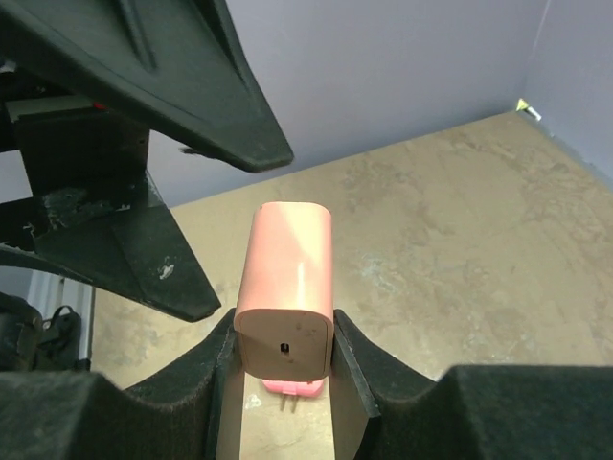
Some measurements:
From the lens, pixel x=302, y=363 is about 5in away.
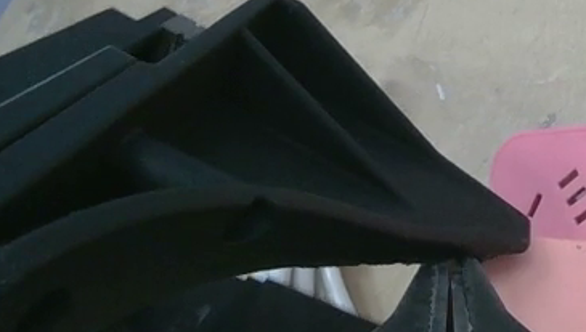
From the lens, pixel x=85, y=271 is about 4in away.
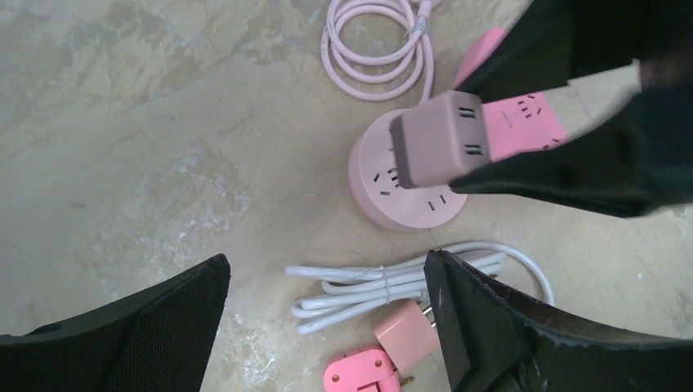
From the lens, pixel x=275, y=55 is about 13in away.
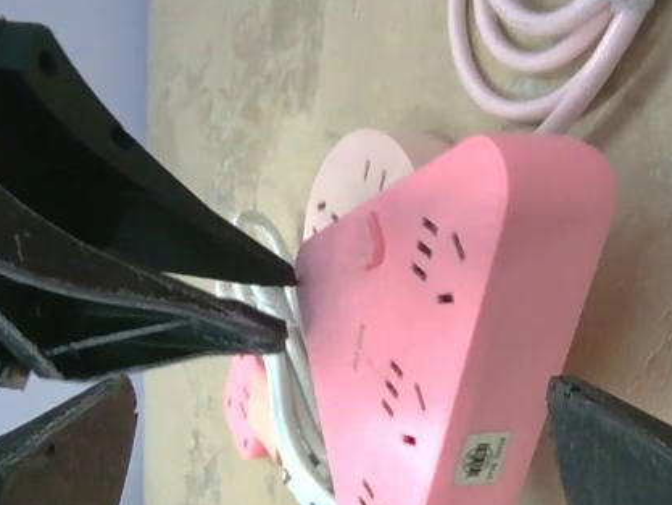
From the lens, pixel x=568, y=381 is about 5in away.
